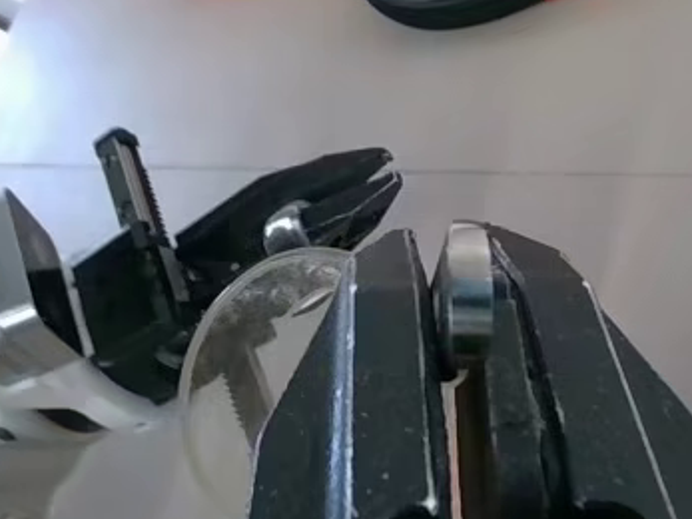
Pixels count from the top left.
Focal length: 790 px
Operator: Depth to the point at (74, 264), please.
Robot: 248 millimeters
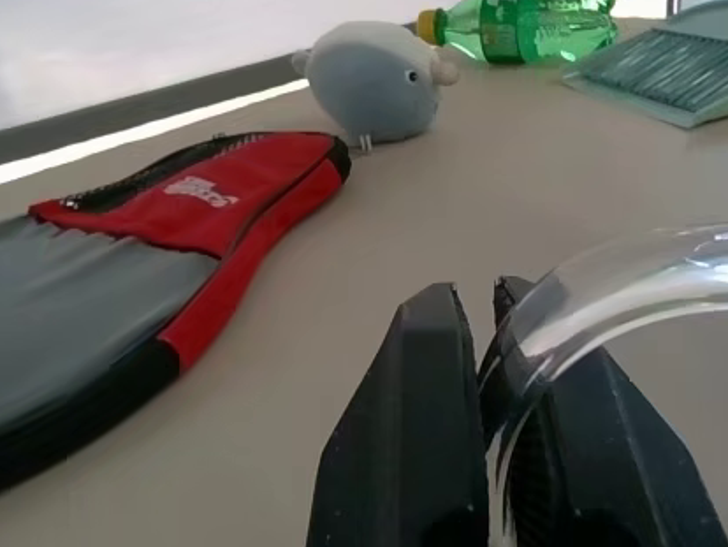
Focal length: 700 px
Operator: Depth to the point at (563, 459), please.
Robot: 63 millimeters
